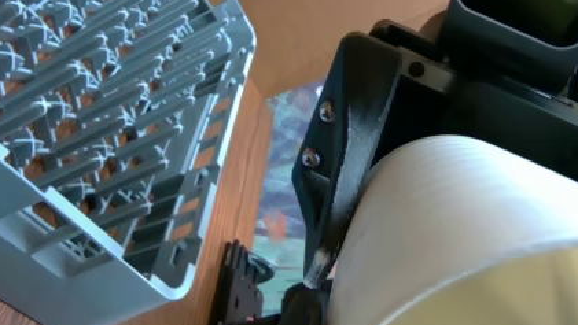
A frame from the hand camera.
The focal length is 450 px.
The depth of the point at [321, 228] is 4.8 inches.
The point at [575, 14] lies at roughly 5.1 inches from the camera.
When the point at [386, 235] and the point at [161, 247] are compared by distance to the camera, the closer is the point at [386, 235].
Given the point at [555, 76] and the point at [306, 320], the farther one from the lens is the point at [555, 76].
From where the picture was taken, the point at [542, 292] is about 4.4 inches away.
The point at [386, 235] lies at a distance from the point at [321, 228] of about 1.5 inches.
